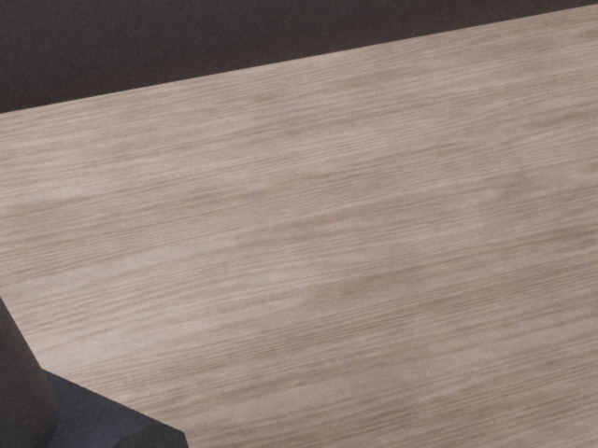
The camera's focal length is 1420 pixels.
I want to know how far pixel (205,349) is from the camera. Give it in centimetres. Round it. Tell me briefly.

68cm from the camera.

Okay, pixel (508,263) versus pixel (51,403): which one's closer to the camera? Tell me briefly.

Pixel (51,403) is nearer the lens.

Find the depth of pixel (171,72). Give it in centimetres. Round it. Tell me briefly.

It's about 35cm away.

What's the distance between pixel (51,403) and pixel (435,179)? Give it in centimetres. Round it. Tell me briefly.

Approximately 39cm.

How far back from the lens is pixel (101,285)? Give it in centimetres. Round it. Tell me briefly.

Depth: 71cm.

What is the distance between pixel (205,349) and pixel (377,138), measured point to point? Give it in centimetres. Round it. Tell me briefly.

Best guess: 20cm.

